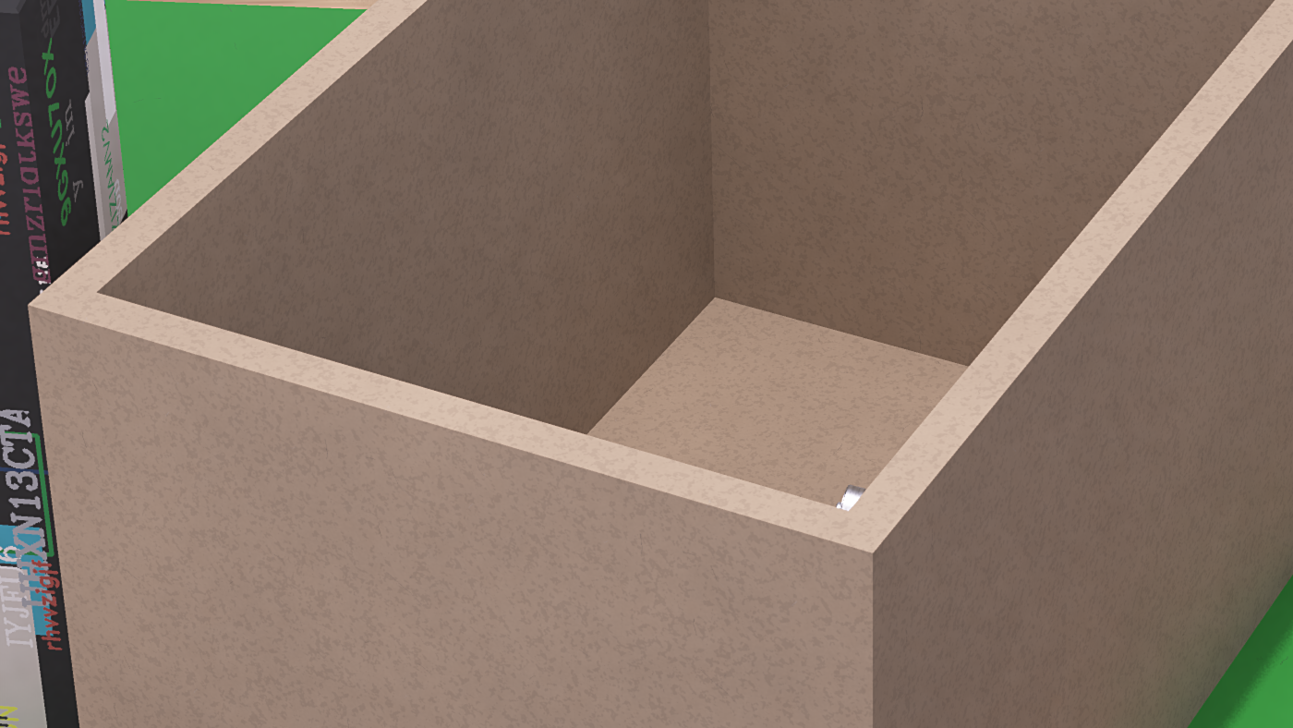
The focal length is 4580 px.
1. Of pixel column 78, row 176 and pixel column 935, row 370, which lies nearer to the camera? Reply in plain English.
The closer one is pixel column 78, row 176.
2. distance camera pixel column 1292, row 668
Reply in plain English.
Approximately 113.4 cm.
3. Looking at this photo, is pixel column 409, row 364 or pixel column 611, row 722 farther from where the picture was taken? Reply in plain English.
That's pixel column 409, row 364.
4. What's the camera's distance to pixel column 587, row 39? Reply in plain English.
The depth is 116.1 cm.
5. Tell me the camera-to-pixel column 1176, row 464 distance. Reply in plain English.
105.5 cm, roughly.
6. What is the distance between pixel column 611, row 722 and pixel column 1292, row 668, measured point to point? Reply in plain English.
I get 24.6 cm.
